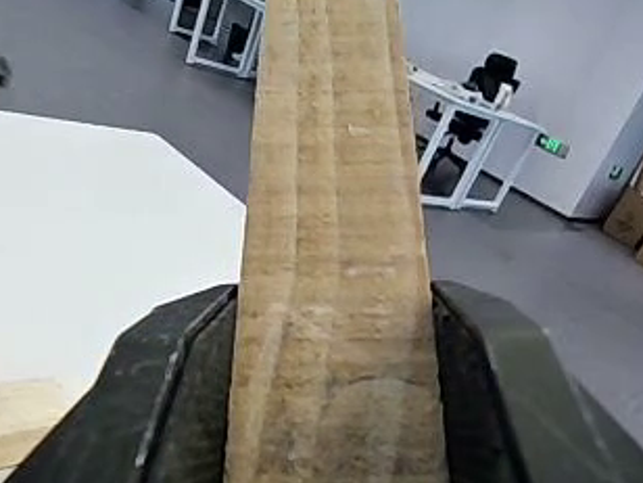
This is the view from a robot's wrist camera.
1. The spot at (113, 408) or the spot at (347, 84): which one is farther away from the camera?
the spot at (347, 84)
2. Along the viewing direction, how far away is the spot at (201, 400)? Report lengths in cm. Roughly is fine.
8 centimetres
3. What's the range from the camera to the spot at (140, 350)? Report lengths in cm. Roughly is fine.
7 centimetres
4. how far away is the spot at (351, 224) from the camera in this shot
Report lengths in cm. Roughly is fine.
10 centimetres
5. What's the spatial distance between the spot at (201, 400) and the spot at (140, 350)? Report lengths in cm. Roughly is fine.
1 centimetre
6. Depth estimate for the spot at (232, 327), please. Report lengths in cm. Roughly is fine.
9 centimetres
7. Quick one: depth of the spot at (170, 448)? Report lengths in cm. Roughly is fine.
6 centimetres
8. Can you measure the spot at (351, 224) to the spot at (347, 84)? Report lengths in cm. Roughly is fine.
3 centimetres
